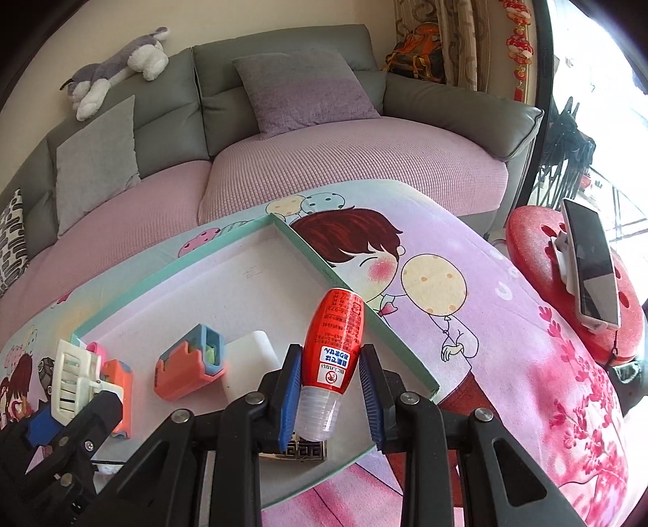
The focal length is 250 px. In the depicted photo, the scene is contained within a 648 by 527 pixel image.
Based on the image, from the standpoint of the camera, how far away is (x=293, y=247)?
9.43 inches

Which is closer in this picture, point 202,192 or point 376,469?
point 376,469

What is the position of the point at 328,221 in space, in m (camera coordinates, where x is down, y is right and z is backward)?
(-0.075, 0.000, -0.279)

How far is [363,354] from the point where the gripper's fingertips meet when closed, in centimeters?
2.4

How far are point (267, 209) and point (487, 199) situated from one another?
0.59m

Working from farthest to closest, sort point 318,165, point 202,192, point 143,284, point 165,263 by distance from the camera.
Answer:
point 202,192, point 318,165, point 165,263, point 143,284

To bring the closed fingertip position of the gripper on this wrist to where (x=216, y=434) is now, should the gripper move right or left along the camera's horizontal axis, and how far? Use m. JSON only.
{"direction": "left", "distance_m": 0.038}

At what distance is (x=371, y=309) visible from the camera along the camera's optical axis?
6.43 inches

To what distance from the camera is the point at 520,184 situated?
61.3 cm

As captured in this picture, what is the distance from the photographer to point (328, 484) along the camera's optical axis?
0.12 m

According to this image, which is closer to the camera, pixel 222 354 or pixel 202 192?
pixel 222 354

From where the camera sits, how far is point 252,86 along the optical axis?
57.2 cm

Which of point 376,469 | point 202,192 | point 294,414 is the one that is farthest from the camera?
point 202,192

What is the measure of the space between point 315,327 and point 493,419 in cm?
8.7

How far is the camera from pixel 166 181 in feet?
1.78

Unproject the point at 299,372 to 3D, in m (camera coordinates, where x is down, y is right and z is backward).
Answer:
(0.038, -0.013, -0.105)

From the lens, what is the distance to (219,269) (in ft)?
0.81

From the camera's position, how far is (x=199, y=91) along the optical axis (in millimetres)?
640

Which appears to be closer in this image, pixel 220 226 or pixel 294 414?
pixel 294 414

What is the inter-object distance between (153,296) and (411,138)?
0.62 meters

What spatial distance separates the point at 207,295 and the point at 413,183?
1.381ft

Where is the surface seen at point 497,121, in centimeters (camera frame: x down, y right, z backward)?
(-46.7, 48.0, -46.7)

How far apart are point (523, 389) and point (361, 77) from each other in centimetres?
111.5

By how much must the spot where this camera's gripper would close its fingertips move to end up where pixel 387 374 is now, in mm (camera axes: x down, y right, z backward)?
(-1, 23, 35)

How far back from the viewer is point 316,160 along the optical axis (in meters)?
0.43

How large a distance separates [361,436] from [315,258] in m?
0.14

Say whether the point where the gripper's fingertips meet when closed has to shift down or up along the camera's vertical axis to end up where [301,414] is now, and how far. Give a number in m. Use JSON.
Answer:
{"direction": "down", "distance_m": 0.022}
